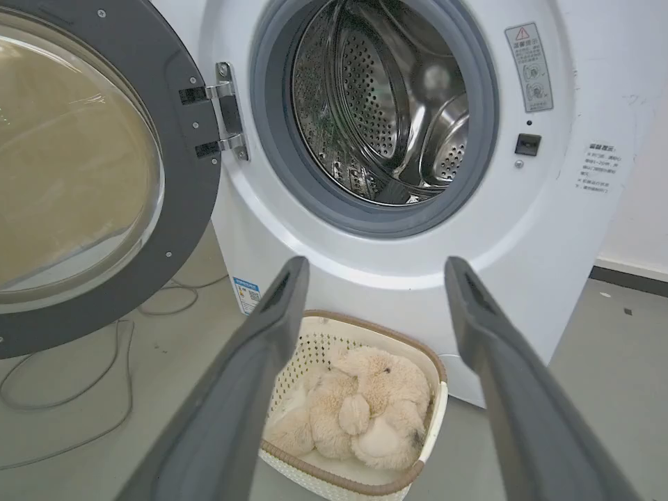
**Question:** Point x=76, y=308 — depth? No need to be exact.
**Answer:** 46 centimeters

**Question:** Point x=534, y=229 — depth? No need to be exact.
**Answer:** 36 centimeters

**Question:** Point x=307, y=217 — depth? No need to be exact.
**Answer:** 56 centimeters

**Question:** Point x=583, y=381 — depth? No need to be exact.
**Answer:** 61 centimeters

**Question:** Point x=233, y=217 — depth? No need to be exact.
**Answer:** 63 centimeters

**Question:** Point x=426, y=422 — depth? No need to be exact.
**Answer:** 46 centimeters

